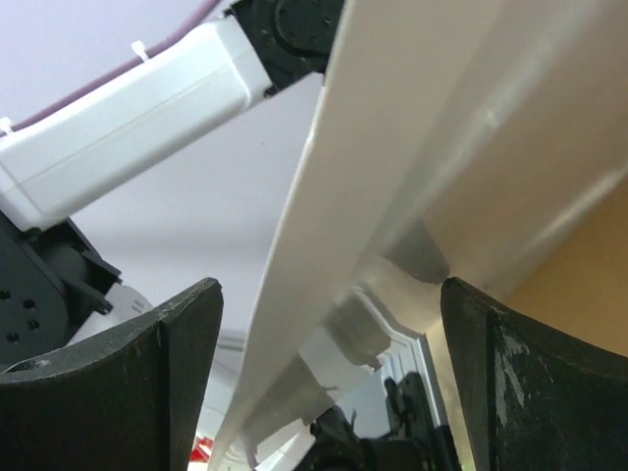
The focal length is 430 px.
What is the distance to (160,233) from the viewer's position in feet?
1.907

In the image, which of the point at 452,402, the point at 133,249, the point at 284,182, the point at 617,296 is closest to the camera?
the point at 617,296

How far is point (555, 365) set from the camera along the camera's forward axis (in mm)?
71

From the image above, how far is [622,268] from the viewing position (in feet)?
0.847

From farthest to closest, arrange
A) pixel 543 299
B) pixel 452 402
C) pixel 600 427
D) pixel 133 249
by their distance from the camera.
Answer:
pixel 133 249 → pixel 452 402 → pixel 543 299 → pixel 600 427

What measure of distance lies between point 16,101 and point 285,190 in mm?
296

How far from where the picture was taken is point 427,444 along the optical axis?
1.334ft

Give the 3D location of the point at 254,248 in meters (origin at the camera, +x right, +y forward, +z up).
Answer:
(-0.083, 0.605, -0.019)

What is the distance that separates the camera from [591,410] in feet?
0.197

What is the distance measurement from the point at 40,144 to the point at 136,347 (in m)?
0.223

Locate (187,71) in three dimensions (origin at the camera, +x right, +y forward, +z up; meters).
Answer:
(-0.076, 0.262, 0.099)

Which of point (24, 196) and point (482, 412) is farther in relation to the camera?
point (24, 196)

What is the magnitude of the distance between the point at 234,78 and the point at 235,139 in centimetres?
22.6

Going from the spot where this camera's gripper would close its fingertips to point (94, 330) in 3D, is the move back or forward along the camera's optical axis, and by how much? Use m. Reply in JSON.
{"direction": "forward", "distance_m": 0.138}

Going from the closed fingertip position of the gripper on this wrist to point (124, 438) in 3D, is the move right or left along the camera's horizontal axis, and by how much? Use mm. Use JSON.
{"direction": "left", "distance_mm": 42}

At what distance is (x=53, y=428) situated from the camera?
0.062 meters

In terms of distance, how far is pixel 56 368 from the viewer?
0.073m

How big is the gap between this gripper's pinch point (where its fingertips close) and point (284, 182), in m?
0.394

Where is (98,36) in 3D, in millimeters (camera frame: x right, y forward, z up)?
(-203, 412, 187)

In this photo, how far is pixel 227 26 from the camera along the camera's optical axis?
258 millimetres

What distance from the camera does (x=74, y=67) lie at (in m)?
0.430

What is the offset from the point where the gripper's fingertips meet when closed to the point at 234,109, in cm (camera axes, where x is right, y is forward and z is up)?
(-5.7, 12.6, 9.8)

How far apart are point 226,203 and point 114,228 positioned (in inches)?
6.14

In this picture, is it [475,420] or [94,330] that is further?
[94,330]

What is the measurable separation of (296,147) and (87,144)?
26.8 cm

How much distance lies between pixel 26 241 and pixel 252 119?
0.884 feet

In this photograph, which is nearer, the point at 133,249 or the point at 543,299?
the point at 543,299
